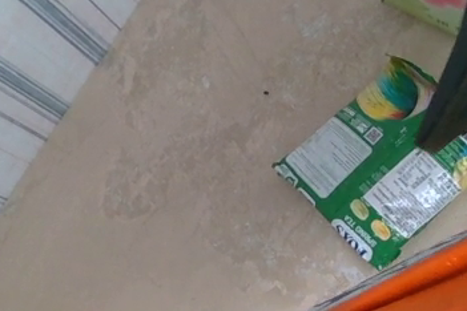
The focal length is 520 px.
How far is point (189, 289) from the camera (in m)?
0.496
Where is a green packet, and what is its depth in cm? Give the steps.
Pixel: (361, 169)
Edges: (344, 107), (440, 210)
Size in the image = √((440 - 344)² + (210 - 107)²) = 141 px
Actual size ≈ 11.9 cm
Depth = focal length · actual size / size in the image = 520 · 11.9 / 141 = 43.9 cm
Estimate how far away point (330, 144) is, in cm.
44.3
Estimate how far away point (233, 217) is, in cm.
49.9
